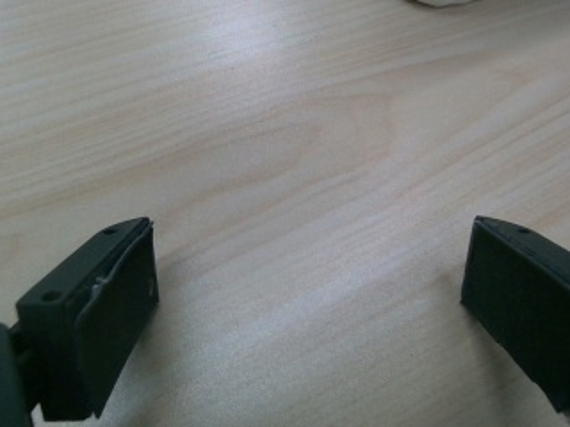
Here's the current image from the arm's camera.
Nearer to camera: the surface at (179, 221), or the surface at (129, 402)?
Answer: The surface at (129, 402), by the look of it.
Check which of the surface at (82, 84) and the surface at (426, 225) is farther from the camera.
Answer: I think the surface at (82, 84).
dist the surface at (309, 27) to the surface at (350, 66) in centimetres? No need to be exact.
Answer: About 3 centimeters.
